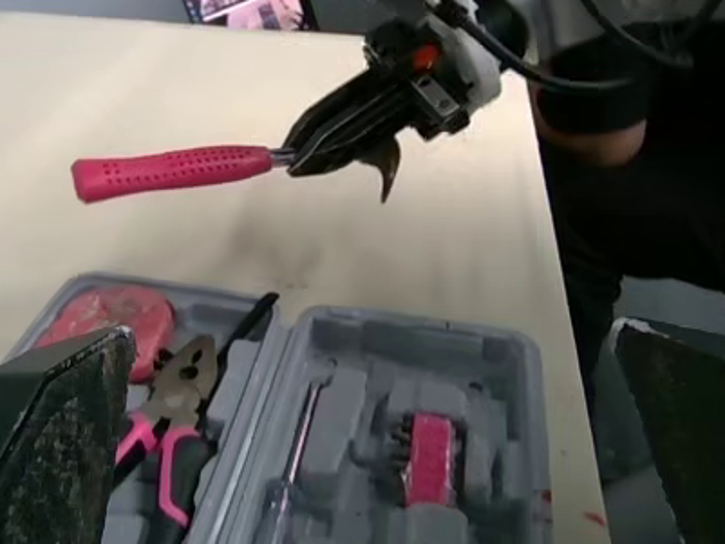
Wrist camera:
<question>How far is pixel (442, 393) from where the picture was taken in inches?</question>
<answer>12.4</answer>
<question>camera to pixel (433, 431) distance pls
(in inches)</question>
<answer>11.7</answer>
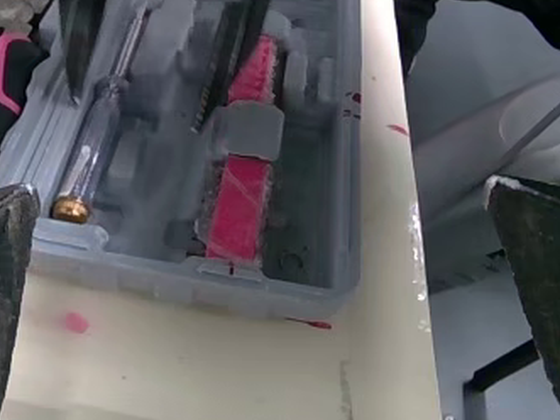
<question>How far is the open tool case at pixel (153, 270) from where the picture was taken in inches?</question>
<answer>8.2</answer>
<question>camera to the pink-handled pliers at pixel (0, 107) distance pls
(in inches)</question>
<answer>9.5</answer>
